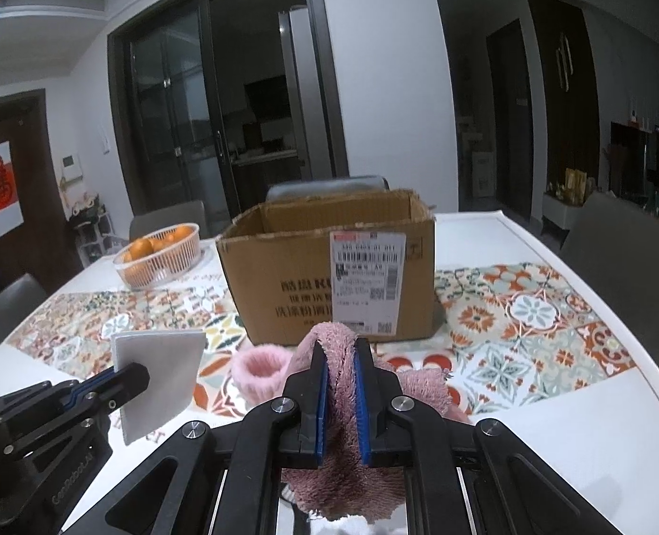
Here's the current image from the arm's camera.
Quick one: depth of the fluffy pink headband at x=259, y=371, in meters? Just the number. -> 0.282
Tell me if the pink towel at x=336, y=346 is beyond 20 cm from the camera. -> no
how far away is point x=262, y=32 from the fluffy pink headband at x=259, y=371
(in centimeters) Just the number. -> 380.2
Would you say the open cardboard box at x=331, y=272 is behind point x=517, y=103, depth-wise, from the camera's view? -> no
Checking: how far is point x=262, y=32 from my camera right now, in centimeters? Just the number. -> 259.3
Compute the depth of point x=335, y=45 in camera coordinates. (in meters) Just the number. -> 1.168
